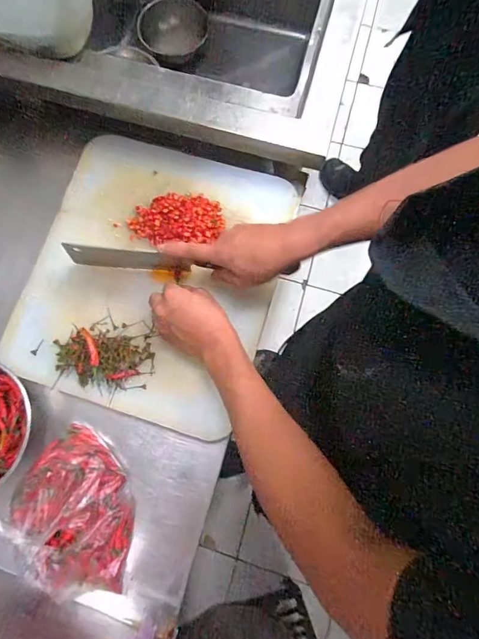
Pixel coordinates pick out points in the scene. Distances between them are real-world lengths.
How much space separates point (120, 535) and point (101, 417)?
14.6 centimetres

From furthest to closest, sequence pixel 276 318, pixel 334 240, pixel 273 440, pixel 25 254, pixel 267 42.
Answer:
pixel 276 318 → pixel 267 42 → pixel 25 254 → pixel 334 240 → pixel 273 440

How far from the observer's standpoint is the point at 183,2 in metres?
0.87

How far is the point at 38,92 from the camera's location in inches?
20.67

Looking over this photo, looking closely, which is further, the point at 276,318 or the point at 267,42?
the point at 276,318

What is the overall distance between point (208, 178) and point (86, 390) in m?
0.36

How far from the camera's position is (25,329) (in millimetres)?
504

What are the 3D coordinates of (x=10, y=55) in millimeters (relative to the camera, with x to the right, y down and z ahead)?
(-342, -395, 509)

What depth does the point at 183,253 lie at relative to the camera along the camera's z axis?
0.47 meters

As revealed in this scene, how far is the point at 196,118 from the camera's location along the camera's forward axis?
1.720 ft

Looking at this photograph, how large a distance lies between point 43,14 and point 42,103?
0.382 feet

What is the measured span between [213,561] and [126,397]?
0.94 meters

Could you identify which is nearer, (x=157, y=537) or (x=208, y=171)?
(x=157, y=537)

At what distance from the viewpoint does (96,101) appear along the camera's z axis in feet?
1.71

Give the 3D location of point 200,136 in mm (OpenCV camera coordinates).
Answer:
(-60, -275, 549)

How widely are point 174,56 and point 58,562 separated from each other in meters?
1.03

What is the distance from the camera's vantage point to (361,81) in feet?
5.30

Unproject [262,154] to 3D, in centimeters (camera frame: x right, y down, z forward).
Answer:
(3.3, -24.7, 55.5)

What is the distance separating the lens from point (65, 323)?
1.687 ft

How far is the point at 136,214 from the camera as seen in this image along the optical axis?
546 mm

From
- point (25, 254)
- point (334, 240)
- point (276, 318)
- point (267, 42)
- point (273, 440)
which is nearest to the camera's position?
point (273, 440)

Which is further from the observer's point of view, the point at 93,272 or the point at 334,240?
the point at 93,272

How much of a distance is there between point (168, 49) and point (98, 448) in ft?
3.04
